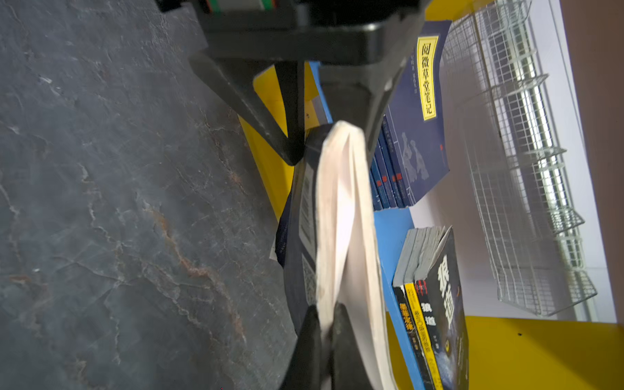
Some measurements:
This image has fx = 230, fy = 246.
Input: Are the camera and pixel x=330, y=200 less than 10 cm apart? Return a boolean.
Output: true
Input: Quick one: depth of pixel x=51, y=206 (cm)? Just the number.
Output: 18.0
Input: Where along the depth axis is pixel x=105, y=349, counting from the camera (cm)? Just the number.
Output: 19.0
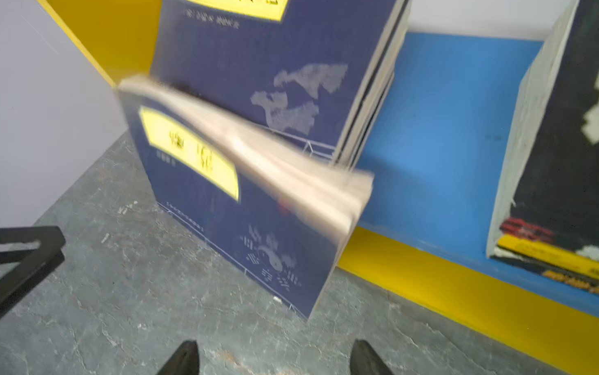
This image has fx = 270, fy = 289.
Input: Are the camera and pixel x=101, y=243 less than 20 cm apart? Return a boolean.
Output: false
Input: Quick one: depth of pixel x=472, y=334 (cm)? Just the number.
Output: 28.0
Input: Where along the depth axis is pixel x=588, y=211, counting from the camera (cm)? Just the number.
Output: 14.1
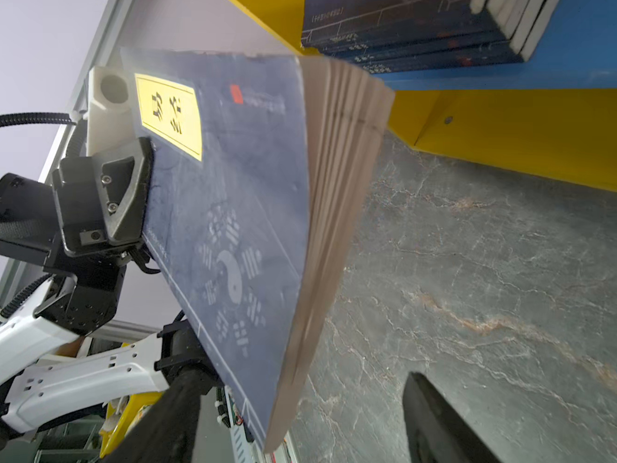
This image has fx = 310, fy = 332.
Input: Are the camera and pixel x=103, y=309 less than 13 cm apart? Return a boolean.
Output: false
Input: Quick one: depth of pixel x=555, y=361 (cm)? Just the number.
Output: 23.8
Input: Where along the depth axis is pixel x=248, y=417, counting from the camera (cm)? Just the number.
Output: 11.7
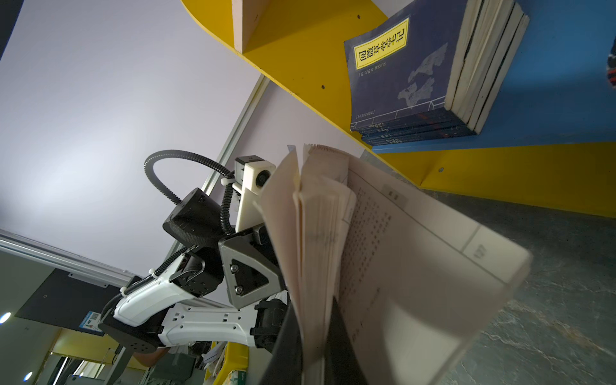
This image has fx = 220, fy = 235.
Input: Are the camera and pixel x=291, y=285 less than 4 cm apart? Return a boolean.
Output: false
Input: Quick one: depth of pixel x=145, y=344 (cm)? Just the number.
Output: 41.0
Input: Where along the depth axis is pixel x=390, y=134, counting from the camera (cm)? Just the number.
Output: 31.0
